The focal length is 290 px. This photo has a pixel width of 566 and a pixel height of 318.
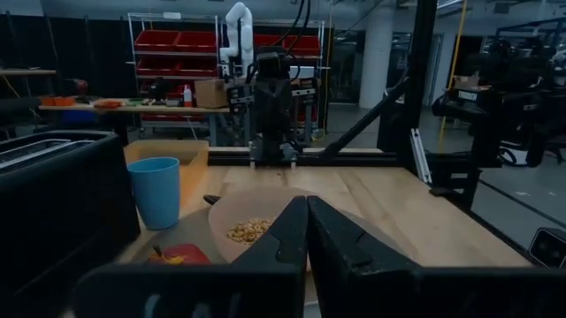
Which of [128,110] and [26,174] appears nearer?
[26,174]

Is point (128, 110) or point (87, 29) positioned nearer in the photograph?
point (128, 110)

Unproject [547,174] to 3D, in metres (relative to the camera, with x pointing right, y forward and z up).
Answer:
(3.424, 3.687, -0.167)

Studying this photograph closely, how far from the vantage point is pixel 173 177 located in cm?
45.8

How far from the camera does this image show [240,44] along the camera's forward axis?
2.989 m

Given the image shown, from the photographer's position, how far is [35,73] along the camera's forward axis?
3.456 m

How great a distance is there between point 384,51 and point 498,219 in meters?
3.560

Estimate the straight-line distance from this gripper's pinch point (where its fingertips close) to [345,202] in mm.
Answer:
496

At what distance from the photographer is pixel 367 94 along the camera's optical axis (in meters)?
5.225

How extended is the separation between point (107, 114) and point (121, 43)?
1.673 meters

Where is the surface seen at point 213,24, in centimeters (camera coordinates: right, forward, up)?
(-120.7, 479.9, 232.0)

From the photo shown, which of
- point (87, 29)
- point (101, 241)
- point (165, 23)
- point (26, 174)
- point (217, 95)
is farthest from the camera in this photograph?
point (165, 23)

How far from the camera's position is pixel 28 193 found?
0.865 feet

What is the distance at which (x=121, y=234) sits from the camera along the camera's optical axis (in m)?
0.406

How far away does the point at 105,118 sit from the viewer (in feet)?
10.466

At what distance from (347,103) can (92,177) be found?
526.4 cm

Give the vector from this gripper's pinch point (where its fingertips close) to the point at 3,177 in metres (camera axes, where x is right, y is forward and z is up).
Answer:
(-0.255, 0.137, 0.006)

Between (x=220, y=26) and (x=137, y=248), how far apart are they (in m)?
4.985

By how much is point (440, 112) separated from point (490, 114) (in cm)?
23.3

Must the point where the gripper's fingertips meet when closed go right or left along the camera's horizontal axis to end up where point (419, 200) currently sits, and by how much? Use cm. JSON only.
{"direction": "right", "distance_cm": 27.8}

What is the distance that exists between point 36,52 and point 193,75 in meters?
2.080

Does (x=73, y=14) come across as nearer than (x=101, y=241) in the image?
No

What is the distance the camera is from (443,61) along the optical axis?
15.253ft

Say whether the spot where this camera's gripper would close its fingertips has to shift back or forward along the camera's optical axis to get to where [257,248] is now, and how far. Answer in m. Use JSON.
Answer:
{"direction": "back", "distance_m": 0.043}

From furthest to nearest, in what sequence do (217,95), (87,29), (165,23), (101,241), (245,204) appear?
(165,23) → (87,29) → (217,95) → (245,204) → (101,241)

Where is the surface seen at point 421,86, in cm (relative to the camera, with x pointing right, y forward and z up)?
(35.6, 74.2, 19.7)

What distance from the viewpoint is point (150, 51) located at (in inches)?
175.02
